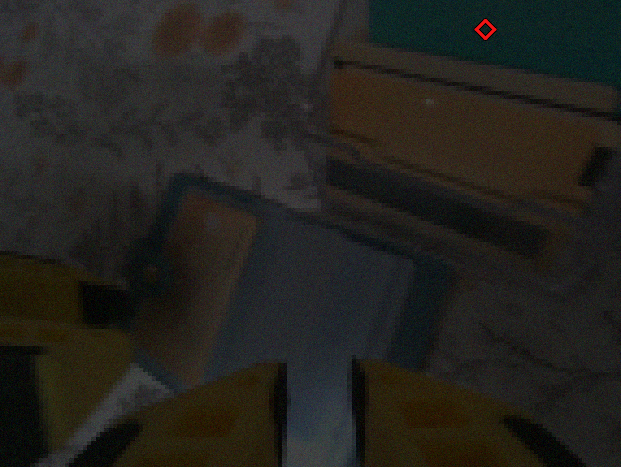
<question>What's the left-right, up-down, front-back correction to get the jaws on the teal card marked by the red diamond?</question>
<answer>2.1 inches right / 3.1 inches up / 2.4 inches forward.</answer>
